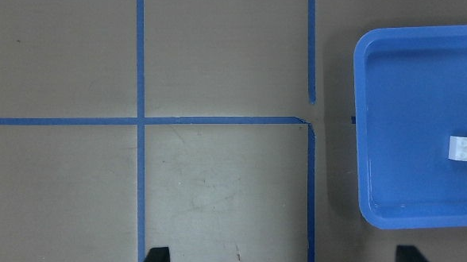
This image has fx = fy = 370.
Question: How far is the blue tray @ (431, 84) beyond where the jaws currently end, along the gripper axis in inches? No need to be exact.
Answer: 14 in in the pointing direction.

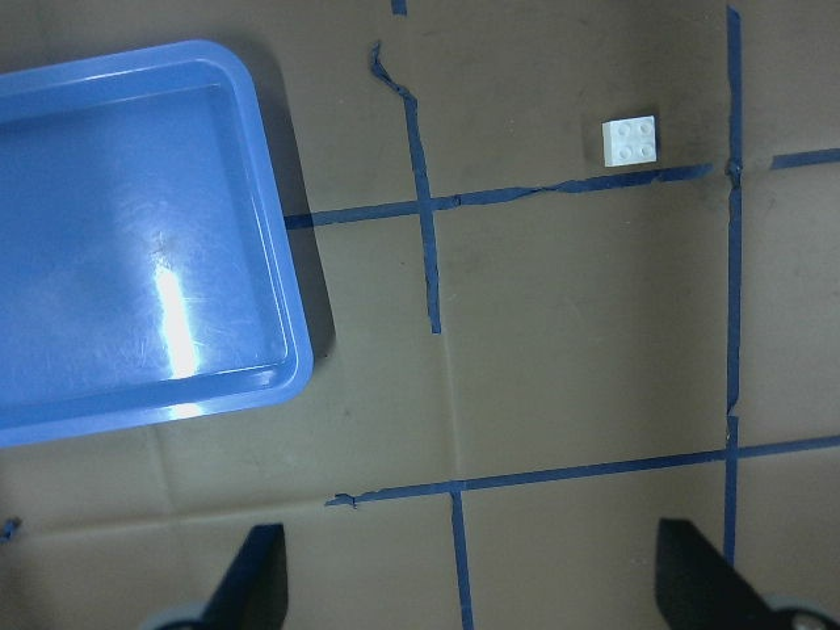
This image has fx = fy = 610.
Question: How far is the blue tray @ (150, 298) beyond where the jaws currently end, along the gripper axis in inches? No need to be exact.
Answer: 13 in in the pointing direction.

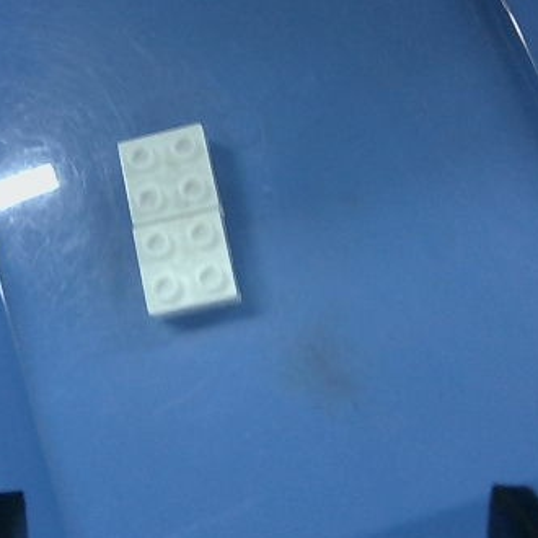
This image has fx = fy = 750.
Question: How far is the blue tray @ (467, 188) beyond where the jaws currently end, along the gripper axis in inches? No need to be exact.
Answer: 5 in in the pointing direction.

